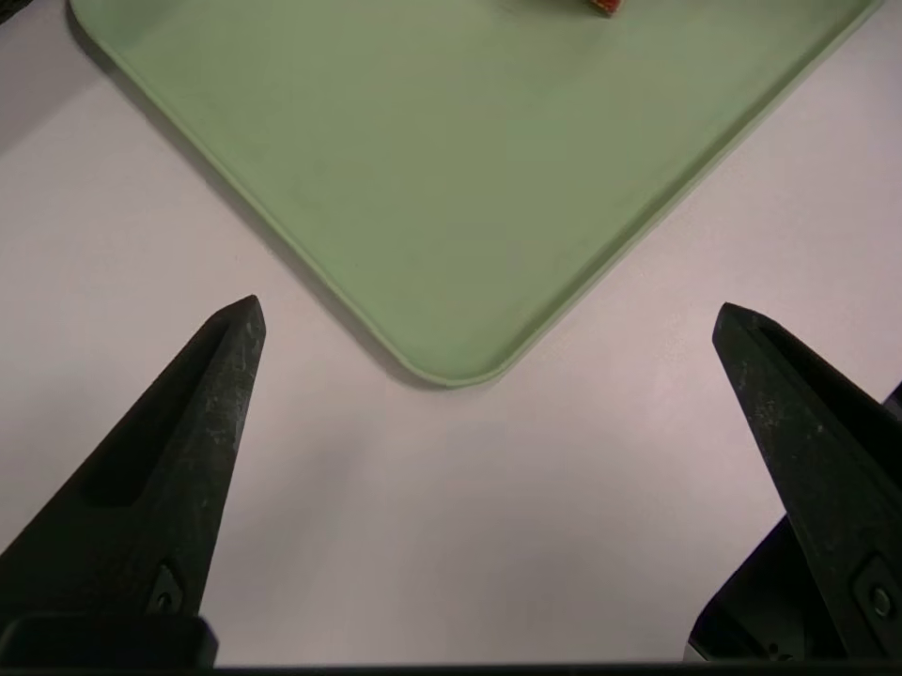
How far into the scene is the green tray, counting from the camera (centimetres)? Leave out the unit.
28.4
